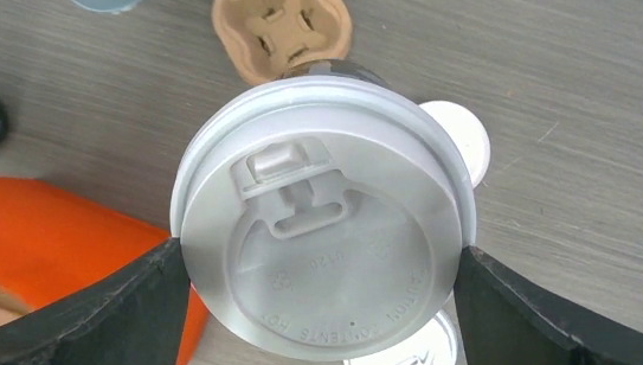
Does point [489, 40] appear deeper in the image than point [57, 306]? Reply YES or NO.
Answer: YES
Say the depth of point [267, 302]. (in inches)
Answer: 5.9
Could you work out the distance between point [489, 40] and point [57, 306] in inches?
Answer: 19.3
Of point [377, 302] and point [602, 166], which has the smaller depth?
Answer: point [377, 302]
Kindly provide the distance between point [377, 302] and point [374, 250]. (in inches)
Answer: 0.7
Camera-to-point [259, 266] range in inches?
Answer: 5.7
